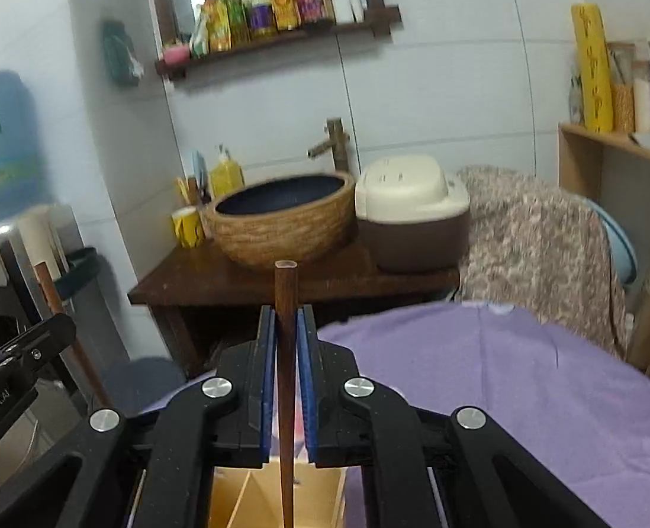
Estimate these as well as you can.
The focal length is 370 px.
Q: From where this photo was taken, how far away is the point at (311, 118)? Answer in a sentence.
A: The depth of the point at (311, 118) is 1032 millimeters.
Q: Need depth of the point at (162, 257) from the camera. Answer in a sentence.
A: The camera sees the point at (162, 257) at a depth of 1001 millimeters.
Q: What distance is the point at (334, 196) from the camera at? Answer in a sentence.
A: The point at (334, 196) sits 775 millimeters from the camera.
